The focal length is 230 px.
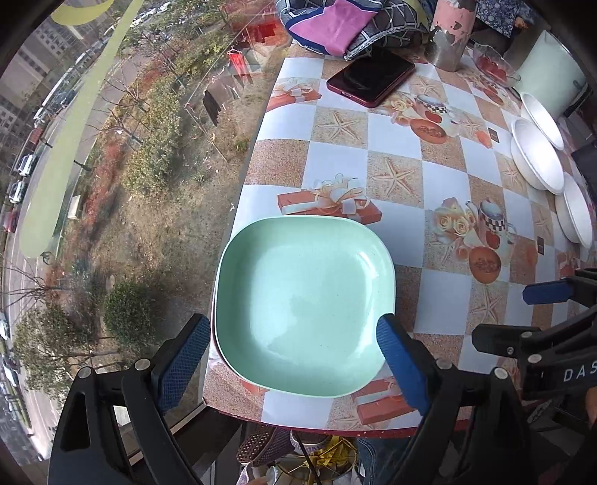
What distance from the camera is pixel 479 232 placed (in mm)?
196

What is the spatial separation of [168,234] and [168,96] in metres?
1.282

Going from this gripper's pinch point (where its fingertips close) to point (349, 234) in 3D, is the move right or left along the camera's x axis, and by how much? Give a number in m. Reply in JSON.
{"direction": "right", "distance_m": 0.046}

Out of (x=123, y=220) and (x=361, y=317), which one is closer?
(x=361, y=317)

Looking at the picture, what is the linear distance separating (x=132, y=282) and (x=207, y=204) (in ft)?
2.067

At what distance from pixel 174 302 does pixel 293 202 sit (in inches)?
39.98

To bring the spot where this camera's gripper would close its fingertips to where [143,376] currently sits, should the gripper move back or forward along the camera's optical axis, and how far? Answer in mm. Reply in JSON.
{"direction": "back", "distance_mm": 73}

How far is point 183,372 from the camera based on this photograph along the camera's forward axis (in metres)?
0.075

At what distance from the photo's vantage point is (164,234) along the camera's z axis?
1.087m

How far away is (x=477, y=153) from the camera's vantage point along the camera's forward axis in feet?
0.694

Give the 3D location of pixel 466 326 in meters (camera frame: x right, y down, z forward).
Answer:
(0.182, 0.076, 0.182)

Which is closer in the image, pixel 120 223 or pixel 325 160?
pixel 325 160

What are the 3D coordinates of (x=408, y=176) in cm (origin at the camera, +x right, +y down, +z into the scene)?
(12.5, -8.5, 21.8)

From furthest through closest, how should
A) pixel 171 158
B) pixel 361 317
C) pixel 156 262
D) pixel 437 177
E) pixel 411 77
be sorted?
1. pixel 171 158
2. pixel 156 262
3. pixel 411 77
4. pixel 437 177
5. pixel 361 317

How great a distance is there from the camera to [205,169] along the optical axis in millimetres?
1130

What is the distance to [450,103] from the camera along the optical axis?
22.8 cm

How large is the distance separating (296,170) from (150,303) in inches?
45.25

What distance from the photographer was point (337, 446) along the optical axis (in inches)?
20.89

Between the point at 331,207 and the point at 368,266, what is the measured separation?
7.1 cm

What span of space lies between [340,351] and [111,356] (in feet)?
5.060

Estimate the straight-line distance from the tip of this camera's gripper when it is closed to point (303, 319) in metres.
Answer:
0.066

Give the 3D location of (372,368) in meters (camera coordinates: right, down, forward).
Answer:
(0.063, 0.090, 0.159)

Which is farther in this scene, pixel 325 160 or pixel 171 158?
pixel 171 158

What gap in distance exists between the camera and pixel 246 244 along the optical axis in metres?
0.197

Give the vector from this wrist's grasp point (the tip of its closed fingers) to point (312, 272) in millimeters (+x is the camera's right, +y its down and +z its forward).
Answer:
(16, -19, 66)

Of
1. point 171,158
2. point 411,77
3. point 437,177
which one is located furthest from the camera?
point 171,158

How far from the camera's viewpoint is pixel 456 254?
0.197 m
